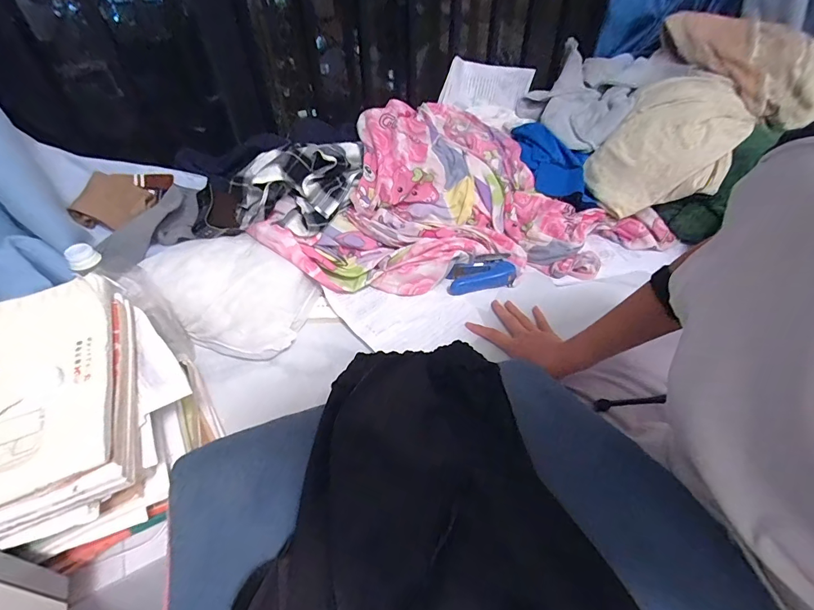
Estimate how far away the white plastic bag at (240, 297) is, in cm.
62.3
